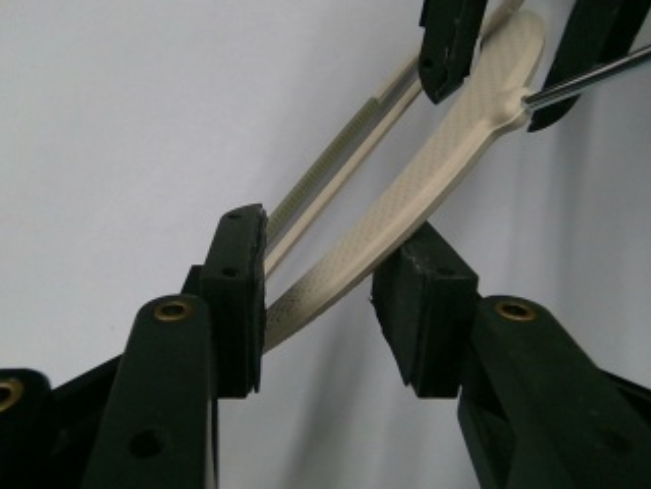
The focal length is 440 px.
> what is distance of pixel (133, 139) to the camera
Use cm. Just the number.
24.9
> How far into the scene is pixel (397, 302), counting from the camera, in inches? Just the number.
3.6
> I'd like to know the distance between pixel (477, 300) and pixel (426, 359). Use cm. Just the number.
1.4
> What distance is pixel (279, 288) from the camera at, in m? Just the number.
0.187
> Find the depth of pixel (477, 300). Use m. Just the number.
0.080
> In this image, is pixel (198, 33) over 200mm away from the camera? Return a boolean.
true
